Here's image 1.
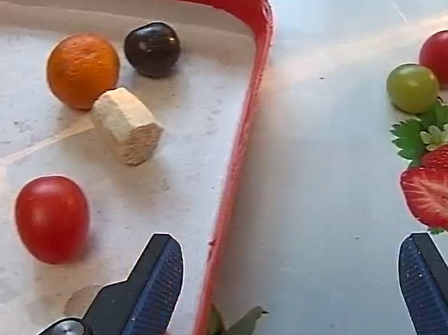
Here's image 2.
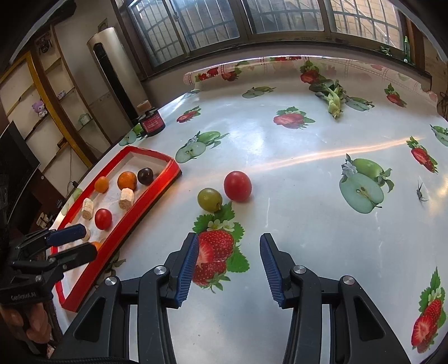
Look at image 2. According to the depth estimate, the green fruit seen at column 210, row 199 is 7.1 in from the camera.
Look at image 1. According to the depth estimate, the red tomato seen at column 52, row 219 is 5.8 in from the camera.
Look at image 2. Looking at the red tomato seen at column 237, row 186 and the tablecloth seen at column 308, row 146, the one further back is the tablecloth.
